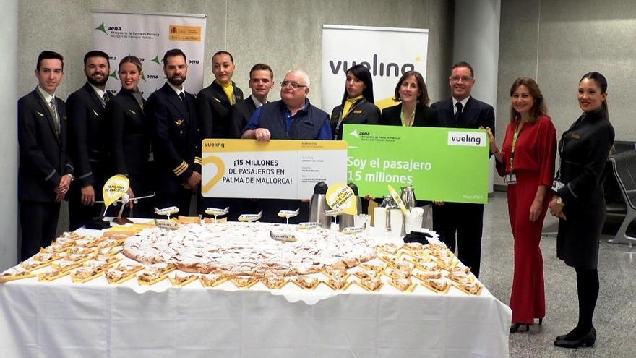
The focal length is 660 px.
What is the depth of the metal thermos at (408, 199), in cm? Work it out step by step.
Edge pixels: (406, 186), (410, 210)
True size across the view ~ 13.0 cm
Size in the image = sqrt((410 - 406)**2 + (210 - 186)**2) = 24 px
Depth = focal length * true size / size in the image = 660 * 13.0 / 24 = 357.5 cm
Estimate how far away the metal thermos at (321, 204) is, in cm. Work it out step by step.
Edge pixels: (323, 181), (319, 226)
True size across the view ~ 23.9 cm
Size in the image = sqrt((323 - 319)**2 + (226 - 181)**2) = 45 px
Depth = focal length * true size / size in the image = 660 * 23.9 / 45 = 350.5 cm
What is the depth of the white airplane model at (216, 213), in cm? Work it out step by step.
Edge pixels: (204, 212), (229, 211)
True size across the view ~ 12.9 cm
Size in the image = sqrt((229 - 204)**2 + (212 - 211)**2) = 25 px
Depth = focal length * true size / size in the image = 660 * 12.9 / 25 = 340.6 cm
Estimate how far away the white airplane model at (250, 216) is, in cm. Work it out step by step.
Edge pixels: (237, 219), (262, 216)
True size across the view ~ 13.0 cm
Size in the image = sqrt((262 - 237)**2 + (219 - 216)**2) = 25 px
Depth = focal length * true size / size in the image = 660 * 13.0 / 25 = 343.2 cm
